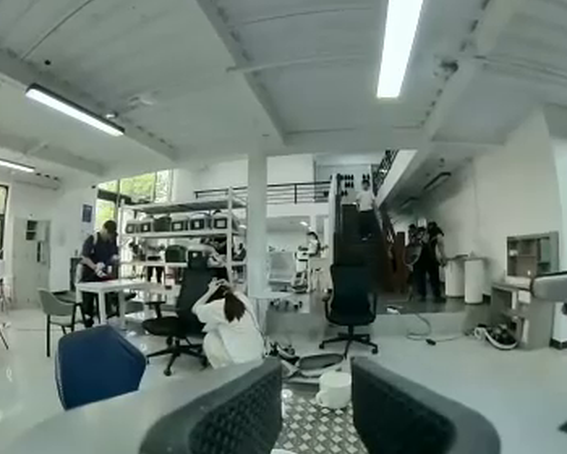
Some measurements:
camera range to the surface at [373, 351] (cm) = 240
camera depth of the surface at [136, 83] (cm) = 223
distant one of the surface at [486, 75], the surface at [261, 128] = surface at [261, 128]
